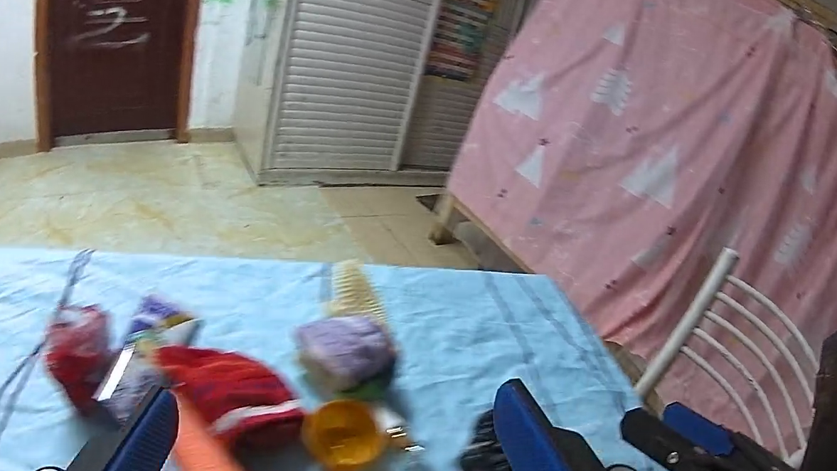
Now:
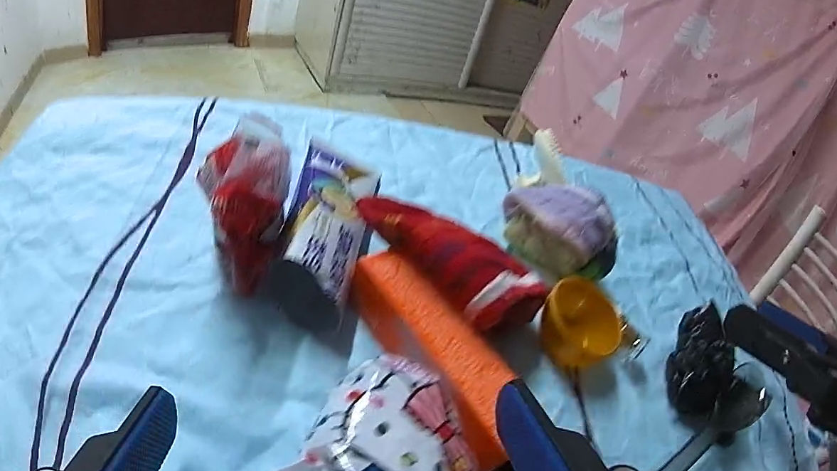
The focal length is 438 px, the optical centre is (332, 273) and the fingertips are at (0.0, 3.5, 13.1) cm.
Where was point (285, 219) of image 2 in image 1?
[105, 367]
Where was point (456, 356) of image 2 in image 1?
[203, 468]
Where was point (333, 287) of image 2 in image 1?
[127, 417]
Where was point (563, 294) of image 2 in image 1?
[326, 415]
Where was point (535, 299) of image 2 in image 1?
[285, 422]
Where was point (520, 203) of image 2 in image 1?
[303, 336]
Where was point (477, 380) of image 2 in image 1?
out of view
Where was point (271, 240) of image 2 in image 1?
[93, 383]
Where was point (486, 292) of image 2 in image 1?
[217, 425]
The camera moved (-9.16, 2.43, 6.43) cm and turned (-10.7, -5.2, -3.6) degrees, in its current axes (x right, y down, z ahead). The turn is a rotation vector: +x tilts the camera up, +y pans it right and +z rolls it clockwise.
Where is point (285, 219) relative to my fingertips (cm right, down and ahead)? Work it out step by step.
Match in image 1: (105, 367)
Lens distortion: too large to triangulate
Estimated depth ≈ 17.4 cm
Right of the camera = (x − centre x) × depth / focal length = (285 − 332) × 17.4 / 438 = -1.9 cm
Down from the camera = (y − centre y) × depth / focal length = (219 − 273) × 17.4 / 438 = -2.1 cm
From the fingertips = (right, down, depth) − fingertips = (-1.9, -2.1, 17.4) − (0.0, 3.5, 13.1) = (-1.9, -5.6, 4.3) cm
Between the fingers? no
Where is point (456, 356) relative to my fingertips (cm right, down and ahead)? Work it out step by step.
Match in image 1: (203, 468)
Lens distortion: too large to triangulate
Estimated depth ≈ 14.4 cm
Right of the camera ≈ 4.3 cm
Down from the camera ≈ 2.9 cm
From the fingertips = (right, down, depth) − fingertips = (4.3, 2.9, 14.4) − (0.0, 3.5, 13.1) = (4.3, -0.6, 1.3) cm
Between the fingers? maybe
